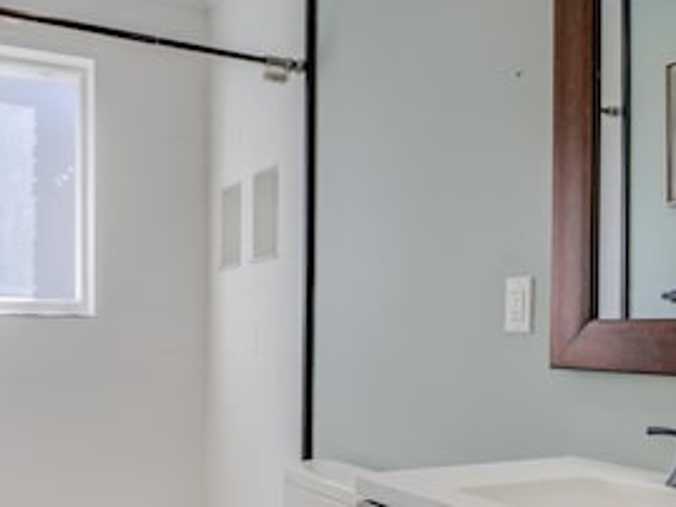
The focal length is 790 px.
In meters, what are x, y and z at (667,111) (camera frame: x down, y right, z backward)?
(-0.24, 0.56, -1.51)

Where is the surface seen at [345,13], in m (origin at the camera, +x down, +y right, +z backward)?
(-0.69, 0.01, -2.47)

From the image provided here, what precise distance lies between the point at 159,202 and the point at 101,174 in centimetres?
25

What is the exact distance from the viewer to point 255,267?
9.44 feet

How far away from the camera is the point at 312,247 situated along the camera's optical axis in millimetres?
2529

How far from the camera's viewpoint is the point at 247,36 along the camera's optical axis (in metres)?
3.04

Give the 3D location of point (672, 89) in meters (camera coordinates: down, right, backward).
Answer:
(-0.27, 0.57, -1.51)

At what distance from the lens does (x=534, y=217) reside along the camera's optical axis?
68.6 inches

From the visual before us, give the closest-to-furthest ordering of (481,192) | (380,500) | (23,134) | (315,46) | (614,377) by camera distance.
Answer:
(380,500), (614,377), (481,192), (315,46), (23,134)

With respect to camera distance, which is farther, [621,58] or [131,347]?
[131,347]

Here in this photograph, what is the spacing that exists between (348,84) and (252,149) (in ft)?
2.10

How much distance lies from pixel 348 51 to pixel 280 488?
1403mm

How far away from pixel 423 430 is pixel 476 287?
0.40 metres

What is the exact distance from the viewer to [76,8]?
3104 millimetres

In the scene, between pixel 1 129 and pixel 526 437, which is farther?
pixel 1 129

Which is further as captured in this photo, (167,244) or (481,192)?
(167,244)

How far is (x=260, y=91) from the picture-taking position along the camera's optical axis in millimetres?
2921

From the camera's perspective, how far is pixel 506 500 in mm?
1290

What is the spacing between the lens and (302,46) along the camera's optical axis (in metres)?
2.66

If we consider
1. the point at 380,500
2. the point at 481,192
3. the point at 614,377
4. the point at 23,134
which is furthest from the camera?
the point at 23,134

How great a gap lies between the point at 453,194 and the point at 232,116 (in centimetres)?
140

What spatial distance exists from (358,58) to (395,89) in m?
0.23

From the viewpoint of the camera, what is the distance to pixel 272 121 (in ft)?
9.26
